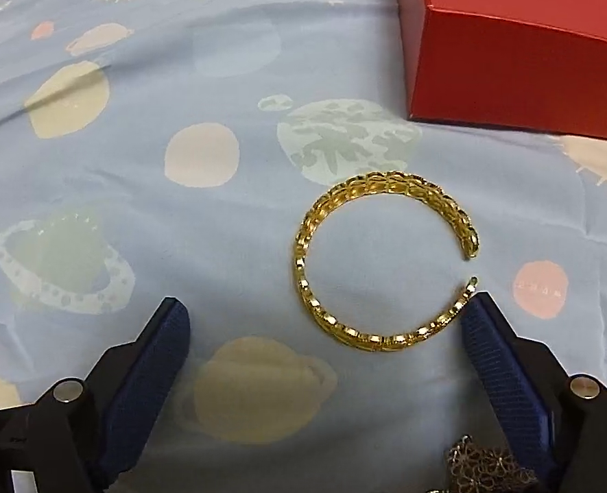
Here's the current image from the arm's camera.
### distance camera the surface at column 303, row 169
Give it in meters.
0.147

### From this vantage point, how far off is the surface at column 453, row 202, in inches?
5.2

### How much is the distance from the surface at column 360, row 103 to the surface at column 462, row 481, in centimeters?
13.8

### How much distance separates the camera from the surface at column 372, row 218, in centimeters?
13.6

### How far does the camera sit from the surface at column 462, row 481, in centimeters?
9.6

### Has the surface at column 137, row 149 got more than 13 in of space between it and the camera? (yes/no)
no

